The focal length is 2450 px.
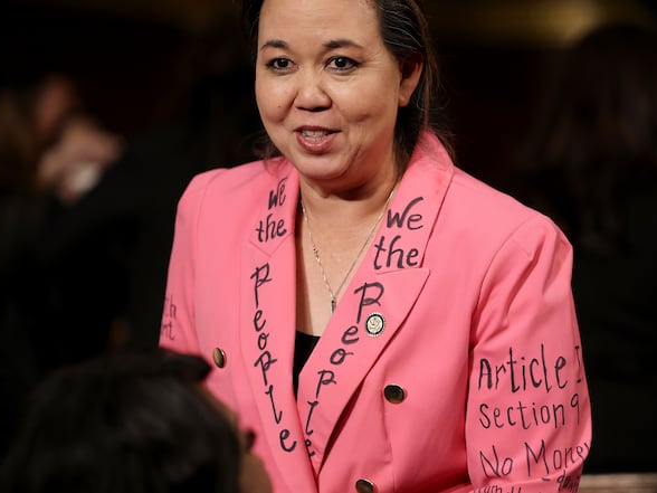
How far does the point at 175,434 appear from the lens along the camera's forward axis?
9.98ft

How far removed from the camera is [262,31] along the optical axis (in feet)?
13.7

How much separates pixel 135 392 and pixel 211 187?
1.57 metres

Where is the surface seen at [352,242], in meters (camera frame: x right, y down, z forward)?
(0.04, -0.01, 4.43)

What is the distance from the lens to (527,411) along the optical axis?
4.02 m

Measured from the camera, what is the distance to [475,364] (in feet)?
13.4

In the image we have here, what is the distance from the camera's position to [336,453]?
4188 mm

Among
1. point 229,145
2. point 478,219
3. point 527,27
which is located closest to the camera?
point 478,219

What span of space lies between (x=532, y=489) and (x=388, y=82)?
72cm

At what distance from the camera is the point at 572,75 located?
664 cm

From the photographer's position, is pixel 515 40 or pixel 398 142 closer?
pixel 398 142

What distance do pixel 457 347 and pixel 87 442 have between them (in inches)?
46.1

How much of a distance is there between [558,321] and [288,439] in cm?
53

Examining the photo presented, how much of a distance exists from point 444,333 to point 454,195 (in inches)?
11.0

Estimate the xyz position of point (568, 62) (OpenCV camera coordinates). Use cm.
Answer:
(65, -50, 668)

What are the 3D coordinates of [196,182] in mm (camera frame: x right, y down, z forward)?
(-255, -122, 4719)

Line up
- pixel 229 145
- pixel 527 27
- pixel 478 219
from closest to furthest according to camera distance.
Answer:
pixel 478 219 < pixel 229 145 < pixel 527 27

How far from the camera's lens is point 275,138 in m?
4.24

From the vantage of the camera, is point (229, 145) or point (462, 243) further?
point (229, 145)

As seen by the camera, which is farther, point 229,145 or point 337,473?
point 229,145

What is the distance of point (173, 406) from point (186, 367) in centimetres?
23

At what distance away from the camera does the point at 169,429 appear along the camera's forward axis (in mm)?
3031

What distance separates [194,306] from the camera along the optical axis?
4.54 meters
